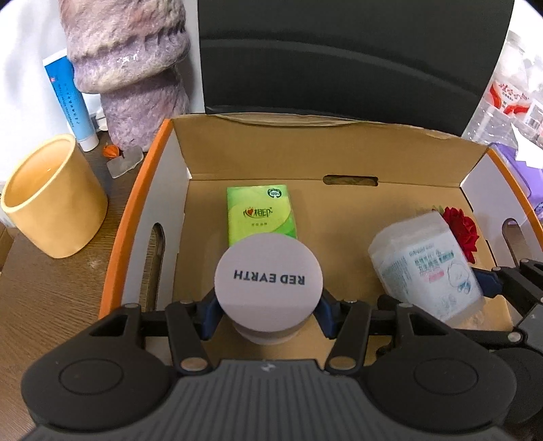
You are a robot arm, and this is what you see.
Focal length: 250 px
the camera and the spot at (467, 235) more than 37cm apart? No
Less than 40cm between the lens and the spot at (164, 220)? Yes
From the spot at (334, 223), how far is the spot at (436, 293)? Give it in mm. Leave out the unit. 104
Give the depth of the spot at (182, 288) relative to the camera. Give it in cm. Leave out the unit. 17.2
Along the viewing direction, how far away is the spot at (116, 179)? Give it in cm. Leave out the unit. 23.7
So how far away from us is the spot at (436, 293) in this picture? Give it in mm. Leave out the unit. 129
